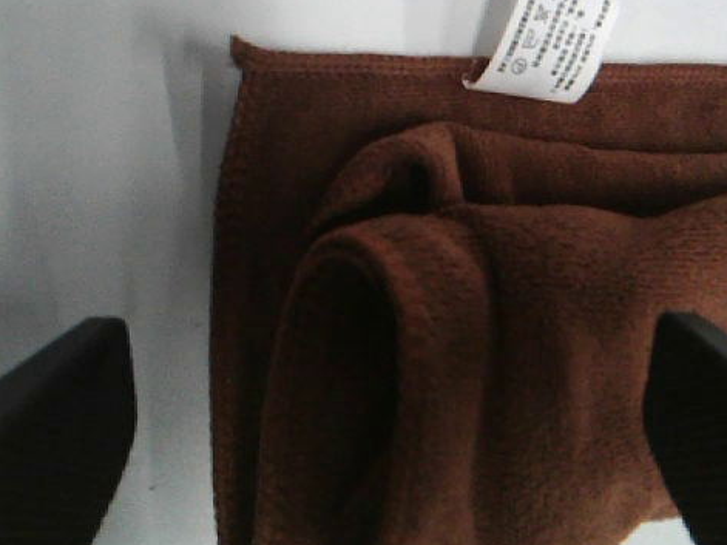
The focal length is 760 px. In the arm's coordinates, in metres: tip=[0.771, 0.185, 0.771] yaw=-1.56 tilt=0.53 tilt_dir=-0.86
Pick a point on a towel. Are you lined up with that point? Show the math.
Towel: at (550, 326)
Where the gripper would land: (390, 370)
Error right in the image ≈ 0.025 m
Error up in the image ≈ 0.007 m
Image right, in the arm's axes = (cos(yaw), sin(yaw)) = (cos(-1.56), sin(-1.56)) = (0.011, -1.000)
Image up, in the arm's axes = (-sin(yaw), cos(yaw)) = (1.000, 0.011)
Move = error right · image right + error up · image up = 0.025 · (0.011, -1.000) + 0.007 · (1.000, 0.011) = (0.007, -0.025) m
New position = tip + move = (0.771, 0.185) + (0.007, -0.025) = (0.778, 0.160) m
Length of the move = √(0.007² + (-0.025)²) = 0.026 m
Lined up (within 0.02 m)? 0.026 ≥ 0.02, so no
